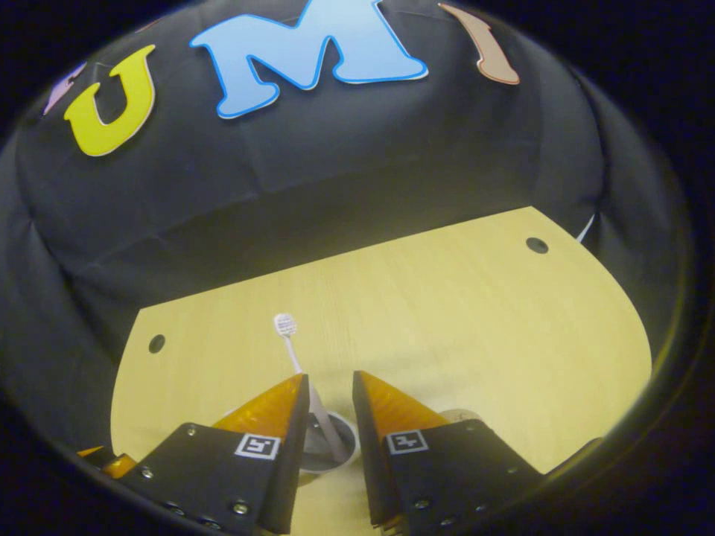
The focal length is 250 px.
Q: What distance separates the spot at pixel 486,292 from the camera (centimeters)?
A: Close to 38.2cm.
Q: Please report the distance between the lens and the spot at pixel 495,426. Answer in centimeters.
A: Roughly 20.3cm from the viewpoint.
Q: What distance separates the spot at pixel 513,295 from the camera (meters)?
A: The depth is 0.362m.
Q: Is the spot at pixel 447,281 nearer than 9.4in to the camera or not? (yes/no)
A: no
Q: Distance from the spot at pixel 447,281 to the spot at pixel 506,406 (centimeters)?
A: 26.4cm or so.
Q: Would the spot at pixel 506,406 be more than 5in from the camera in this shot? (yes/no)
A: yes
